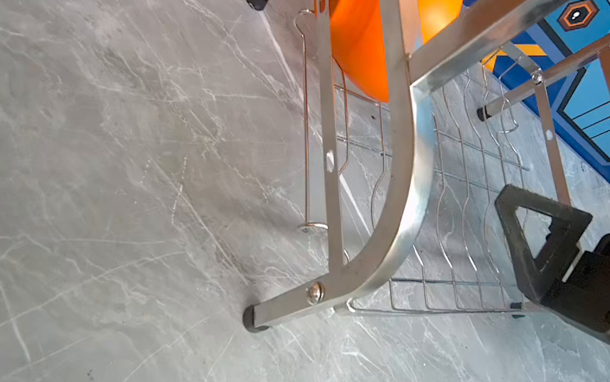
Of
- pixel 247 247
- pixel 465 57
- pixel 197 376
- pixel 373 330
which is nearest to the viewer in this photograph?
pixel 465 57

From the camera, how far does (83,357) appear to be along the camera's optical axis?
20.2 centimetres

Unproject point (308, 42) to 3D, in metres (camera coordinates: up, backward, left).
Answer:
(0.117, -0.355, -0.006)

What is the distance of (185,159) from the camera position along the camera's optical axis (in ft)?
0.86

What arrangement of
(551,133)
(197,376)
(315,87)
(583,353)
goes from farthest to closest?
1. (583,353)
2. (551,133)
3. (315,87)
4. (197,376)

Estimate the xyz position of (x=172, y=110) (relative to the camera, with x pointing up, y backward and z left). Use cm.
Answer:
(4.6, -26.6, 8.0)

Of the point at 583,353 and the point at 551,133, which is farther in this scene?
the point at 583,353

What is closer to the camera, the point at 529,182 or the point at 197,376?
the point at 197,376

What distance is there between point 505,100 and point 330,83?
1.062ft

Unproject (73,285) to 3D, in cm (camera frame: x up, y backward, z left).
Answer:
(-4.4, -20.9, 11.0)

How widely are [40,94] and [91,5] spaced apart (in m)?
0.06

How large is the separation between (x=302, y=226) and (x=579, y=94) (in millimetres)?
561

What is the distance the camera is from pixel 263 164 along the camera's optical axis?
29.0cm

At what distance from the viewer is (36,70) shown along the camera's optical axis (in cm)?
23.3

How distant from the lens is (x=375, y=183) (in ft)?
1.14

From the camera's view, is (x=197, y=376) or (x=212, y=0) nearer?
(x=197, y=376)

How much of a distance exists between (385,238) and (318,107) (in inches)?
8.18

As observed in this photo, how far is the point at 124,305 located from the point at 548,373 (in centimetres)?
44.0

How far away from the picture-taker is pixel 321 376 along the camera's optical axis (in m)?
0.26

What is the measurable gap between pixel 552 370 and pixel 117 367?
447 mm

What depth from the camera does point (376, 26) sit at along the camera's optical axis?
0.23 meters

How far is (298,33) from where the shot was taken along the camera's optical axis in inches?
13.85

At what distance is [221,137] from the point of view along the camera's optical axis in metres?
0.28
